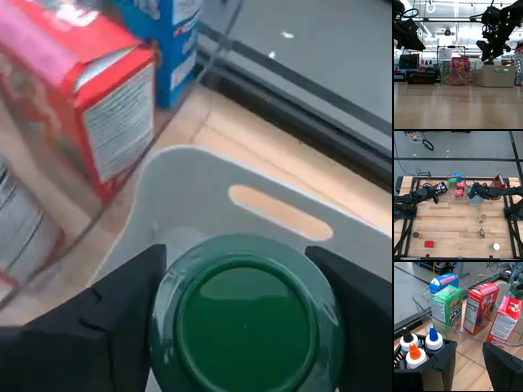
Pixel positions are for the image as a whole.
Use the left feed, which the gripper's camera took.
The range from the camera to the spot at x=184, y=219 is 223mm.
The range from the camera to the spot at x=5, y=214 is 148mm.
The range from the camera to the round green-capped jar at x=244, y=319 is 79mm.
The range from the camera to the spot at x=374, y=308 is 67mm.
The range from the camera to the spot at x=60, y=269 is 223mm.
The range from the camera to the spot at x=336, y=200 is 263mm.
